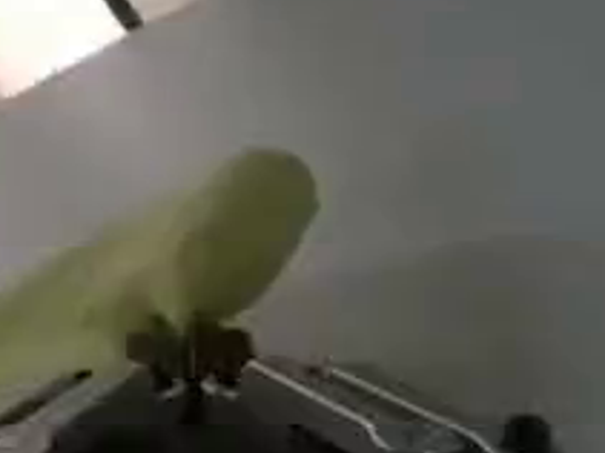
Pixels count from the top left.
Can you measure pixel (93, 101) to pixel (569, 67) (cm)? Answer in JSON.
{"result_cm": 27.1}
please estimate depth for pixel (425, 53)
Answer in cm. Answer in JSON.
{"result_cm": 38.5}
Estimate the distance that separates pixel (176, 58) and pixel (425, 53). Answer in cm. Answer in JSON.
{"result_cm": 16.2}
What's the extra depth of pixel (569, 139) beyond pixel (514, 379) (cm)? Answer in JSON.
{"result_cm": 5.2}
